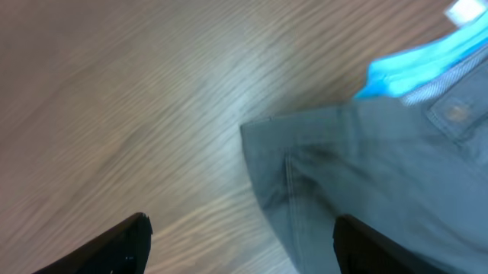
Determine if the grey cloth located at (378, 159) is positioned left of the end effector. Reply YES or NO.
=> NO
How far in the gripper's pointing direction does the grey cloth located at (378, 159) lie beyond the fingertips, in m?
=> about 0.156 m
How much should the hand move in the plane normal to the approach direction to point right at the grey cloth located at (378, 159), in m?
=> 0.144 m to the right and 0.060 m down
